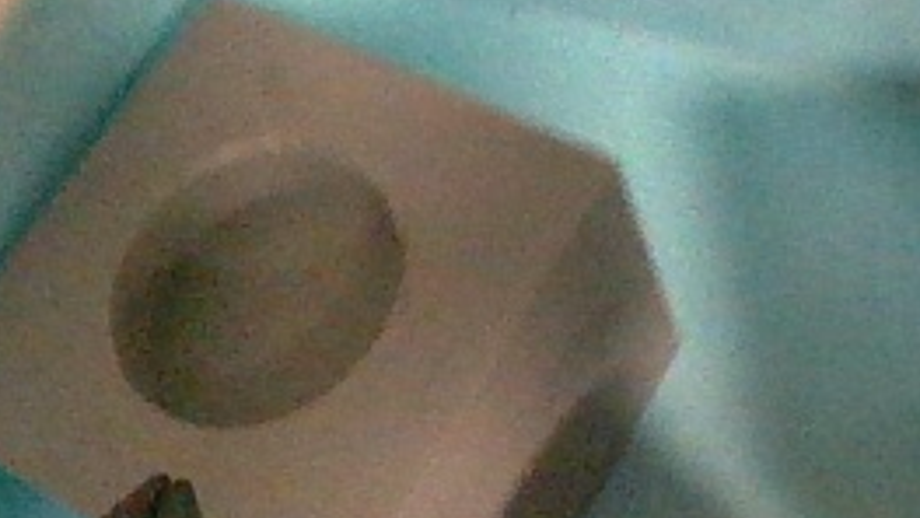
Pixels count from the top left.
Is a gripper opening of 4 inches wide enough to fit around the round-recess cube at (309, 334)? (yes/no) yes
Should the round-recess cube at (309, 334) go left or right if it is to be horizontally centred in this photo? right
